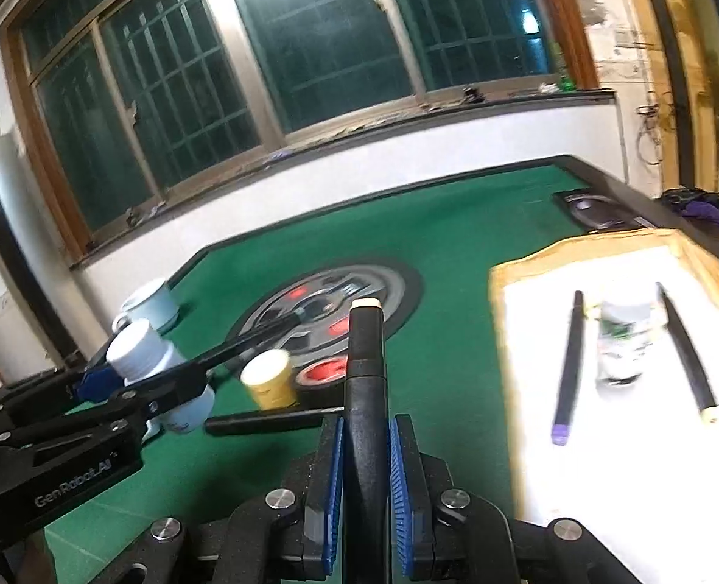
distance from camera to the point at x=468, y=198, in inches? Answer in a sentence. Along the camera's viewing axis, the point at x=468, y=198 is 23.0 inches out.
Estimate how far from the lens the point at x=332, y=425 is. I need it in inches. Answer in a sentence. The point at x=332, y=425 has a depth from the camera of 4.2 inches.
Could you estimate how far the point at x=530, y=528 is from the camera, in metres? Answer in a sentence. The estimated depth of the point at x=530, y=528 from the camera is 0.064 metres.
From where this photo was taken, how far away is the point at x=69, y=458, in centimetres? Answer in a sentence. The point at x=69, y=458 appears at a camera distance of 8.3 centimetres.
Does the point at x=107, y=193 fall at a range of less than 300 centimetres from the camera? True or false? True.
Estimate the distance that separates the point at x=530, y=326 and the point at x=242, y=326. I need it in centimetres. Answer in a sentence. Going straight from the point at x=530, y=326 to the point at x=242, y=326 covers 31.8 centimetres.
